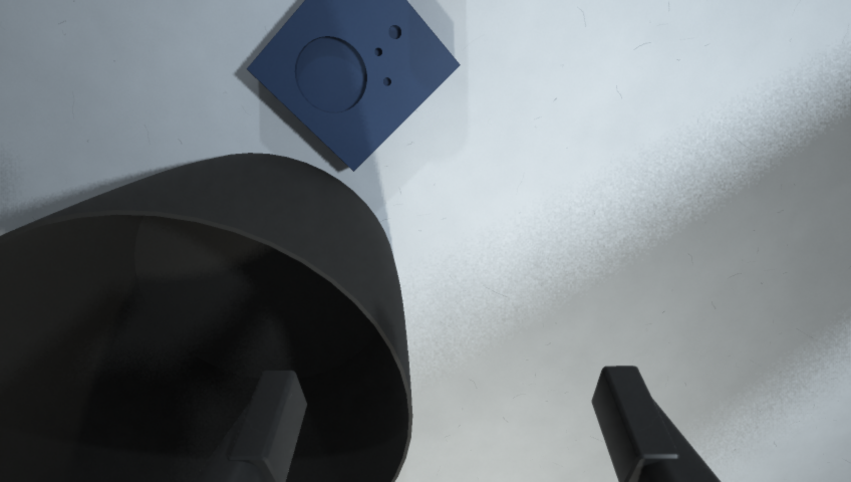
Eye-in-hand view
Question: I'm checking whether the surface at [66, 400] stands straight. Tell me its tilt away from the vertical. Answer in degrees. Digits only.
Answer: 1

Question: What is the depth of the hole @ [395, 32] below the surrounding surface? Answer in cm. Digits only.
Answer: 0.4

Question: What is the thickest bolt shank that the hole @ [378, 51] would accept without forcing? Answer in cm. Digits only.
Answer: 0.5

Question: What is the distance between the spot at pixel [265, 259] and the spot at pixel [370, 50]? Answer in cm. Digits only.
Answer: 17.4

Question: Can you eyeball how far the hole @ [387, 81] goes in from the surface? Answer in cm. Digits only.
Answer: 0.4

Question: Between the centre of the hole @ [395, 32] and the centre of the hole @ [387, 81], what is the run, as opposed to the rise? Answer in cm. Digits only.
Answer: 2.9

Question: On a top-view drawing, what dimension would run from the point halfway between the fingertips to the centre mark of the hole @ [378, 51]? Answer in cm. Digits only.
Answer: 8.6

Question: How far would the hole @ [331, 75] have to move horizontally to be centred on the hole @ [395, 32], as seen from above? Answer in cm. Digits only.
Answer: 4.7

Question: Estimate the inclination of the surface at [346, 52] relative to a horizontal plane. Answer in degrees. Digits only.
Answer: 0

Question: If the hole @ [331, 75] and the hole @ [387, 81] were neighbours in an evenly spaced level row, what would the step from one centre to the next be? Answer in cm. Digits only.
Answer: 3.5

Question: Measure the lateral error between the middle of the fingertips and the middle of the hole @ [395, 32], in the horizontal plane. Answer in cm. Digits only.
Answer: 9.5

